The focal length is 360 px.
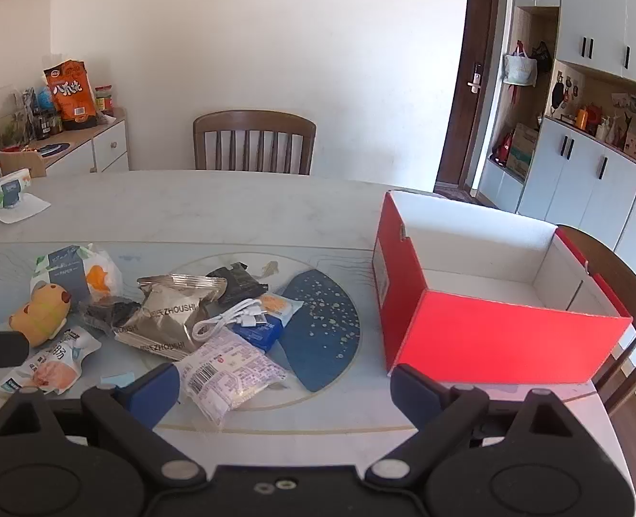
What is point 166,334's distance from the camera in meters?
0.31

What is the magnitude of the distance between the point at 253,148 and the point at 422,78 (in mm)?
725

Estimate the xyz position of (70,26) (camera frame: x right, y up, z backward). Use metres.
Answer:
(-0.931, 0.949, -0.925)

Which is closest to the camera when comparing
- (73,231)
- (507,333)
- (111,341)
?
(507,333)

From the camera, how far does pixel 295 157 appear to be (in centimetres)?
133.4

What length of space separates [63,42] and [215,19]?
633mm

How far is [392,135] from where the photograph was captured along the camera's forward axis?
1.37 m

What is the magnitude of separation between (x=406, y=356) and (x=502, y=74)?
3132mm

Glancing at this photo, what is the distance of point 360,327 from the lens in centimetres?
38.9

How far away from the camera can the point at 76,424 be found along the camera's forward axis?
0.07 metres

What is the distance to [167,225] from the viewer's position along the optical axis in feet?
1.73

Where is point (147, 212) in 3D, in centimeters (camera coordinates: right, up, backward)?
(-28.8, 8.3, -55.8)

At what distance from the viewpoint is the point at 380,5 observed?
1.07 metres

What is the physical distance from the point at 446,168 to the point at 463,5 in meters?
2.17

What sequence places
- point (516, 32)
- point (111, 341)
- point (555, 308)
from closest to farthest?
point (111, 341) < point (555, 308) < point (516, 32)

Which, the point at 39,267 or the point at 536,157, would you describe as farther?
the point at 536,157

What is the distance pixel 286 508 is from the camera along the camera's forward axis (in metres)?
0.05

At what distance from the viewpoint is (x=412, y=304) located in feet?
0.97

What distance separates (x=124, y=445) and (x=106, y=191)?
70.3 centimetres

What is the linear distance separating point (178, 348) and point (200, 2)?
1253mm

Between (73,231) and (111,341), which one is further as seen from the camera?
(73,231)

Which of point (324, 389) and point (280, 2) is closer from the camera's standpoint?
point (324, 389)

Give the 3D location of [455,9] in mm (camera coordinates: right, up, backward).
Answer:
(558, 981, -1082)
